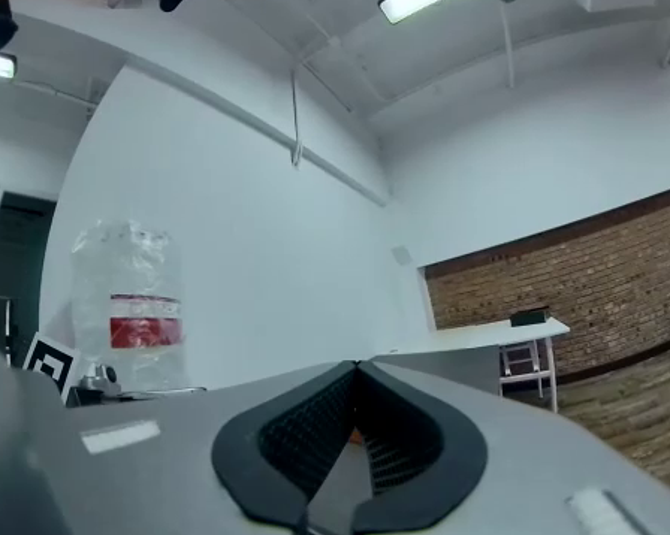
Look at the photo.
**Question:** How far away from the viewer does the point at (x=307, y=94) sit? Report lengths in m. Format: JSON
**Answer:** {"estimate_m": 1.47}

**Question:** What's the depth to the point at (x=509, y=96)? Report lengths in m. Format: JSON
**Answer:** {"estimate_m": 1.49}

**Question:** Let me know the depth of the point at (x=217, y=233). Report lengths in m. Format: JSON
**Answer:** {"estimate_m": 0.85}

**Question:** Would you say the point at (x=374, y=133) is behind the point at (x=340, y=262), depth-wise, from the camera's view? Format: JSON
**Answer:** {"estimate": true}

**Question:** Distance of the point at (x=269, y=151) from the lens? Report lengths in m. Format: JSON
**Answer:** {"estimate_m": 1.15}

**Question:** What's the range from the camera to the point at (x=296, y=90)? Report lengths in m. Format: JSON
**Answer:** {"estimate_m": 1.37}

